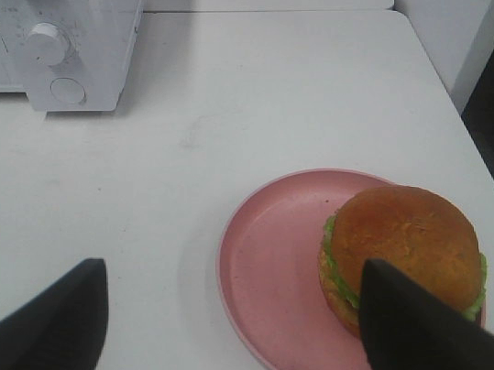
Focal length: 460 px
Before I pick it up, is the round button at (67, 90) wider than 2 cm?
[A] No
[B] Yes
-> B
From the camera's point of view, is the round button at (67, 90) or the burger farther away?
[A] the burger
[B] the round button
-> B
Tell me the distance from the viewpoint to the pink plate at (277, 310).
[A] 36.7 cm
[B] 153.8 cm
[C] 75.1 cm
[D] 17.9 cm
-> A
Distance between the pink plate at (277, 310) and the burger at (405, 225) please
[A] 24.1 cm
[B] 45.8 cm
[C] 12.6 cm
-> C
